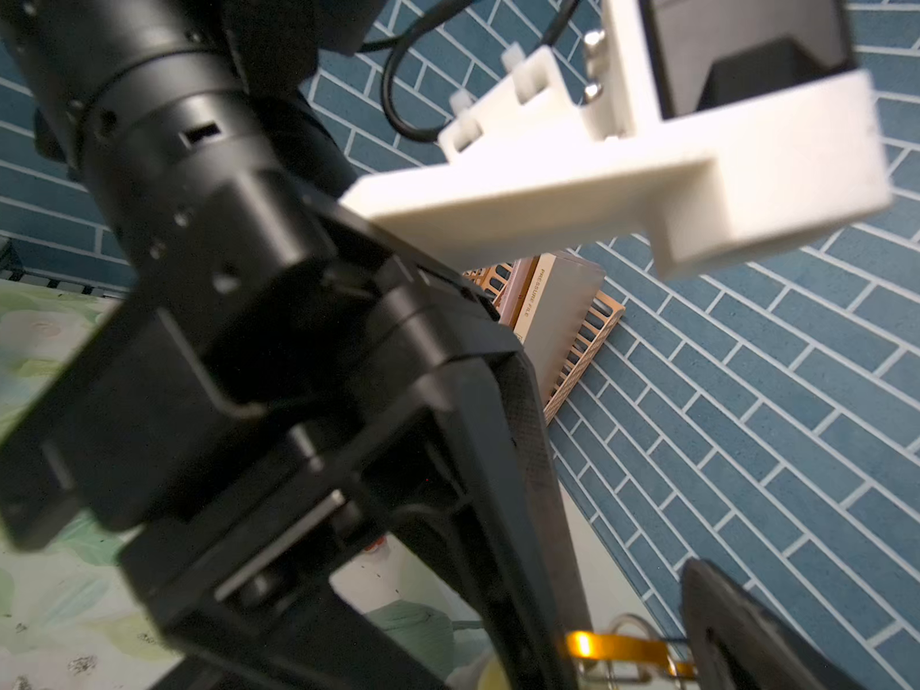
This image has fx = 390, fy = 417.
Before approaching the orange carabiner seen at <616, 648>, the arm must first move 3 centimeters to the right and 1 centimeter down.
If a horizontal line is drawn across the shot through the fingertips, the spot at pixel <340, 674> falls below it.
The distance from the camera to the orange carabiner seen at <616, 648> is 9 centimeters.
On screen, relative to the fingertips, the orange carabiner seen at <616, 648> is lower.
